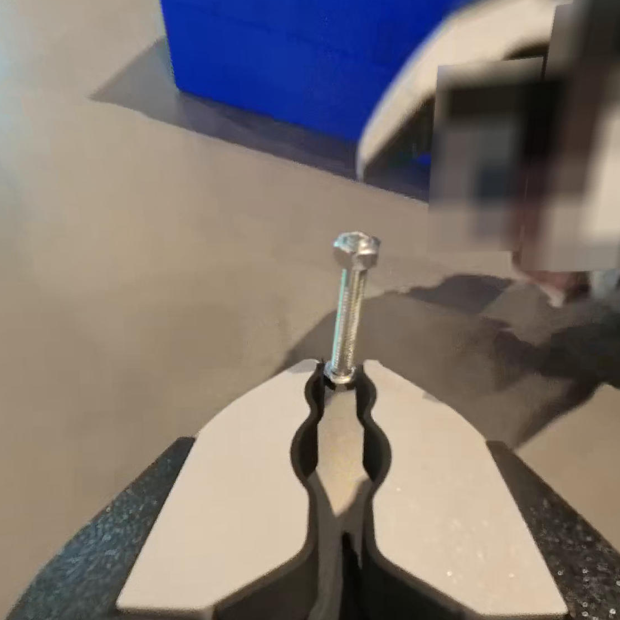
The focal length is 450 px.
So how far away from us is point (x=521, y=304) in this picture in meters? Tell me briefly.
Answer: Roughly 0.249 m.
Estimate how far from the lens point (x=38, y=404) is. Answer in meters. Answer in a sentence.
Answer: That's 0.171 m.
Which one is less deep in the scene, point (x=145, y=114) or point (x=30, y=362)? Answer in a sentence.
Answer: Point (x=30, y=362) is closer.
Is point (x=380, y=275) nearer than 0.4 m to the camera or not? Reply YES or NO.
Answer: YES.
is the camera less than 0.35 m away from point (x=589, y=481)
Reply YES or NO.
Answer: YES.
